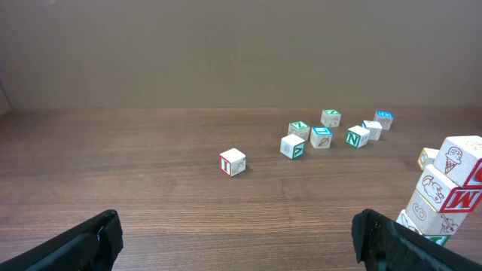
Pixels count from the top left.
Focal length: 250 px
Q: In gripper-forward terms, how far away is the pale cube at (457, 161) from the tips? Roughly is fine.
A: 4in
Q: How far do I shift left or right to line up with the blue-faced cube at (321, 134)? Roughly is fine.
A: Right 6in
Q: Does the TCP fall short of the blue-faced cube at (321, 134) after 9.3in along its heading?
A: Yes
Q: Measure the sideways offset of the pale cube at (457, 161) from the jaws. Roughly is fine.
A: Right 7in
